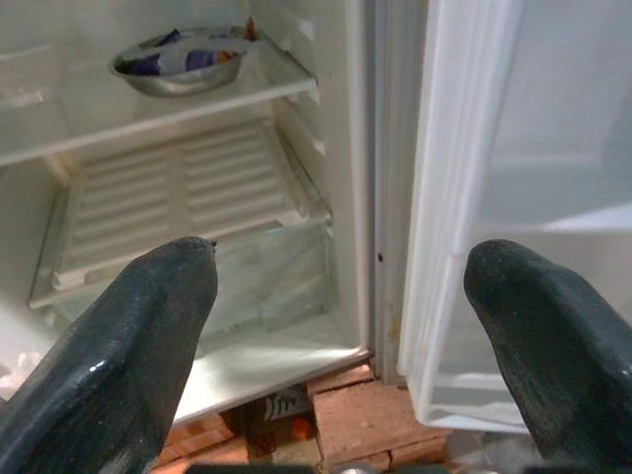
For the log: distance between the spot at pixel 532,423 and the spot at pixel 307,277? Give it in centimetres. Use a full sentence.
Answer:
A string stretched from the spot at pixel 532,423 to the spot at pixel 307,277 would measure 55.9 centimetres.
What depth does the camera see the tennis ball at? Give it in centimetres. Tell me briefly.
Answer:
I don't see a tennis ball.
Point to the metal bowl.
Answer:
182,63
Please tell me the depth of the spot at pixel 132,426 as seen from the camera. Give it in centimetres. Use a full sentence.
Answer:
The camera sees the spot at pixel 132,426 at a depth of 6.3 centimetres.
